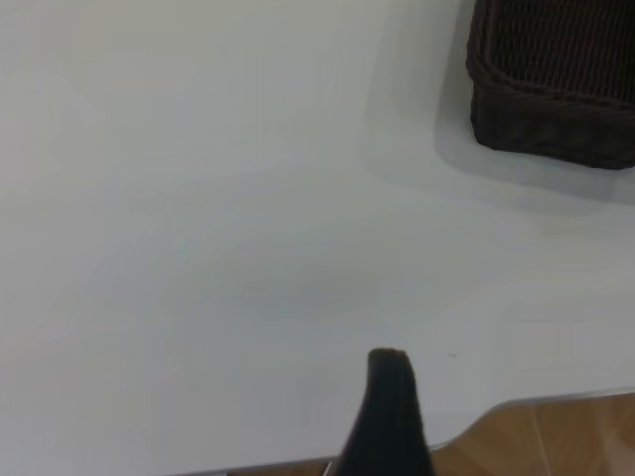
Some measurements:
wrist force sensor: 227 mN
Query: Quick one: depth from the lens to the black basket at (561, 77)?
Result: Around 56.1 centimeters.
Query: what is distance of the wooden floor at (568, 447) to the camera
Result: Around 123.0 centimeters.
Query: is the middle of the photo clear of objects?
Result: yes, the middle is empty.
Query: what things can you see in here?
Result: there's a dark basket, a white tabletop, a brown wood floor and a black gripper finger.
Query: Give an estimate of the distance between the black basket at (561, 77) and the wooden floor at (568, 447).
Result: Around 89.1 centimeters.
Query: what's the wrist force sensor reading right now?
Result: the wrist force sensor reads 227 mN.
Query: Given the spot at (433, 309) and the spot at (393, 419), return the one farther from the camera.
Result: The spot at (433, 309).
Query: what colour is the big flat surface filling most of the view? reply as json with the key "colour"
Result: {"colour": "white"}
